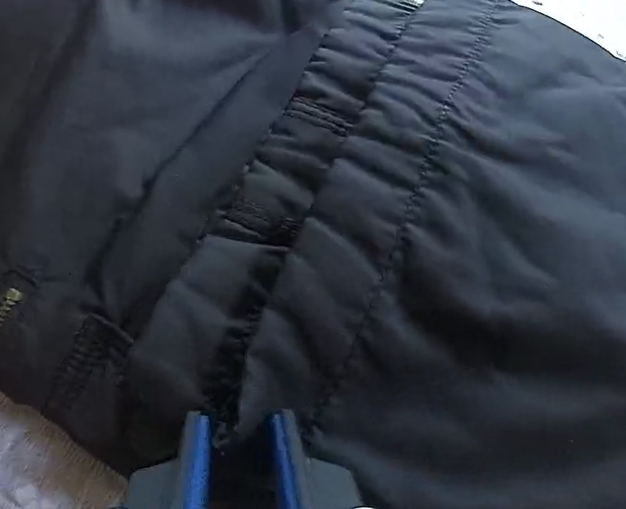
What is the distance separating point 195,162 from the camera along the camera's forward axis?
0.17 m

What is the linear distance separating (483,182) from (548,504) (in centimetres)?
8.9

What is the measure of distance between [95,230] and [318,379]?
0.10 m

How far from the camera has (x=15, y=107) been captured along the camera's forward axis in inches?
7.35

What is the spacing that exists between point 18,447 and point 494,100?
21.2 cm

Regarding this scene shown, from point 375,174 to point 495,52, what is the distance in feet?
0.24

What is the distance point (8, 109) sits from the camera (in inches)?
7.38

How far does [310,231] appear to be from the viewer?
139mm

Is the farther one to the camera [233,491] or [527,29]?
[527,29]

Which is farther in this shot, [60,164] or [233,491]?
[60,164]

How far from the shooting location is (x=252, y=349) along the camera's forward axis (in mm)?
127

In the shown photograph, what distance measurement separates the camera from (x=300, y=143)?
0.16 meters

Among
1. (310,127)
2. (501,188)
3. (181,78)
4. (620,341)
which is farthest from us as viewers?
(181,78)

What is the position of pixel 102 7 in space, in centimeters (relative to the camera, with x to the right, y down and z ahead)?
(-9.7, -12.4, 20.9)

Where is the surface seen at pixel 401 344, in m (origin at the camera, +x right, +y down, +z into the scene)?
(0.023, 0.023, 0.126)

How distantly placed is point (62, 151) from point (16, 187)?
2.3cm

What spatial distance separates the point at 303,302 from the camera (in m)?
0.13

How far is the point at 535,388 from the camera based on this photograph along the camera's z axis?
119 mm

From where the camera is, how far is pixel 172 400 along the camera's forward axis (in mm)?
129

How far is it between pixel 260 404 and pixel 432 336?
48mm

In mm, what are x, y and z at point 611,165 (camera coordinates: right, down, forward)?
(99, -31, 142)

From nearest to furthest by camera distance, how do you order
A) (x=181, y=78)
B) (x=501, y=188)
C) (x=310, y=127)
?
(x=501, y=188) < (x=310, y=127) < (x=181, y=78)

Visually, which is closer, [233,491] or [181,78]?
[233,491]
